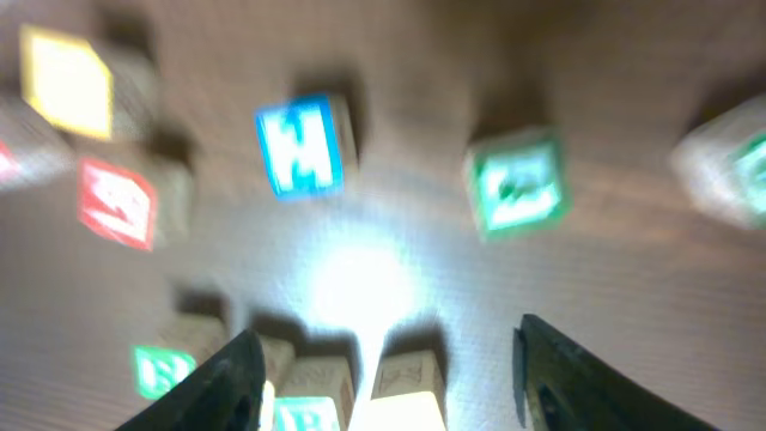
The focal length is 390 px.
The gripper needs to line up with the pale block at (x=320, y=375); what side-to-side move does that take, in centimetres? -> Roughly 3.1 cm to the left for the pale block at (x=320, y=375).
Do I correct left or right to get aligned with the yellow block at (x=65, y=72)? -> Should be left.
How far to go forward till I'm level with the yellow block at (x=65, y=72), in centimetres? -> Around 9.1 cm to go.
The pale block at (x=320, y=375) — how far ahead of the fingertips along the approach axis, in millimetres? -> Around 73 mm forward.
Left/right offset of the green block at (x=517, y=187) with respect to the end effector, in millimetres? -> 50 mm to the right, more or less.
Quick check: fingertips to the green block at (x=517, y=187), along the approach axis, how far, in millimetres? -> About 62 mm.
